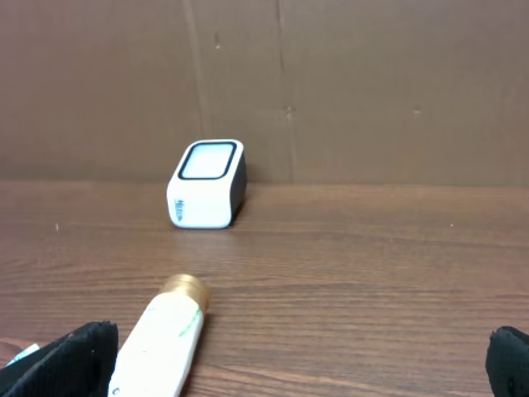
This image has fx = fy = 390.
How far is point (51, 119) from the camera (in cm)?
73.2
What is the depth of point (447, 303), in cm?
37.4
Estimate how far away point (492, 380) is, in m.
0.093
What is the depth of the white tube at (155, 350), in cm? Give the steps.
Real size ≈ 5.6 cm
Endpoints: (125, 341), (191, 361)
Size in the image = √((191 − 125)² + (361 − 341)²) = 69 px
Distance from the camera = focal length × real size / size in the image = 390 × 5.6 / 69 = 31.7 cm
